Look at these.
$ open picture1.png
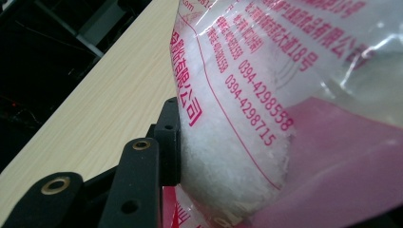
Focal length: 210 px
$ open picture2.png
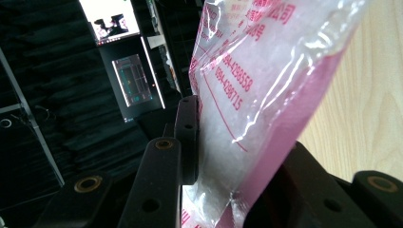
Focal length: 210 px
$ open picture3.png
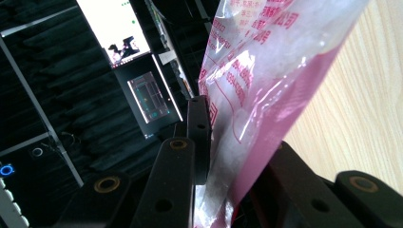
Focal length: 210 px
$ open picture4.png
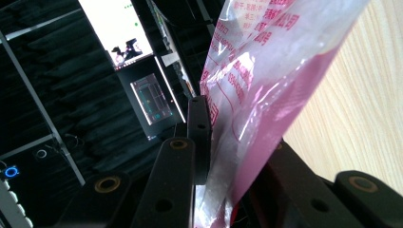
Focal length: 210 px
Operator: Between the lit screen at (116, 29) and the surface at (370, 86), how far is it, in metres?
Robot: 1.87
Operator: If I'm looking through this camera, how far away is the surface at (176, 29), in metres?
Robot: 1.28
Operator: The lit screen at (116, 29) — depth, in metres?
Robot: 1.73
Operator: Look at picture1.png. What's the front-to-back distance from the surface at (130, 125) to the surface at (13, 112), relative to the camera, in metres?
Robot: 1.09
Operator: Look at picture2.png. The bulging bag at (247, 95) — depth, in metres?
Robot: 0.07
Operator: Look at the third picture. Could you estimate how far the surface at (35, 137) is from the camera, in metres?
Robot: 2.48
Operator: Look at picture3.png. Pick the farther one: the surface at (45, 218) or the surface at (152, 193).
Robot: surface at (45, 218)
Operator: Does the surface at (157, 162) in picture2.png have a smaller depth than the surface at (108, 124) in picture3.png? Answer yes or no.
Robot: Yes.
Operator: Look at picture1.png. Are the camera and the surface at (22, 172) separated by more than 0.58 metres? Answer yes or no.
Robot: No.
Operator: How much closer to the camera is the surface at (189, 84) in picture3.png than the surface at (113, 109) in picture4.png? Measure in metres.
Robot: 1.16
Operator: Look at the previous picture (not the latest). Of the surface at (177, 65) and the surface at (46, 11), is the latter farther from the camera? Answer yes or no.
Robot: Yes.
